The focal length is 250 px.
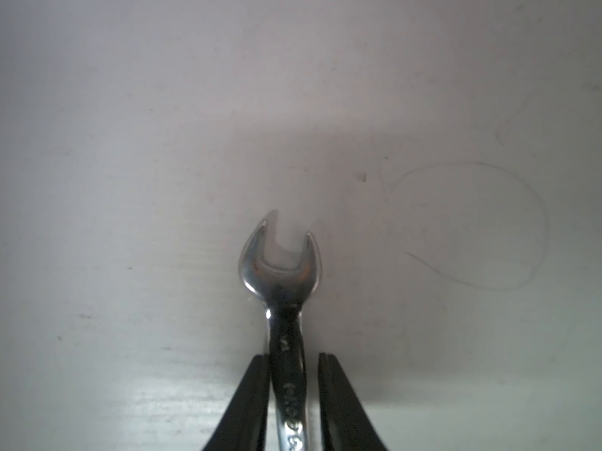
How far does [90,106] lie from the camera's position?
0.085m

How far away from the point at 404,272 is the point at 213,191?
0.249 feet

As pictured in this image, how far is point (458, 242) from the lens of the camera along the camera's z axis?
9.8 cm

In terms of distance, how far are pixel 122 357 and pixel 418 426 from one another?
0.115 meters

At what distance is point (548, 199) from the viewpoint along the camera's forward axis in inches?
3.88

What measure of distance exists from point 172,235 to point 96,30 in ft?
0.234

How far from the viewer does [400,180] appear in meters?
0.095

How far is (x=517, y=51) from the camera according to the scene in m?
0.095

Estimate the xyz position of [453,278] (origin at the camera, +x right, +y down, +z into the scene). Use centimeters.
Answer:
(5.7, 1.8, 9.8)

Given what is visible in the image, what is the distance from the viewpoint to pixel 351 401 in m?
0.071

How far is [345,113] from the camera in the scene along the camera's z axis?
93mm

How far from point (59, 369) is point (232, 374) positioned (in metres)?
0.063

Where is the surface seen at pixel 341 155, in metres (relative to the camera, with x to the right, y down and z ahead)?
(0.014, -0.024, 0.093)

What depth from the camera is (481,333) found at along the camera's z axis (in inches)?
3.94

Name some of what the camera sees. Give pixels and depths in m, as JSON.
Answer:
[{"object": "slim steel wrench", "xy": [284, 273], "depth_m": 0.090}]
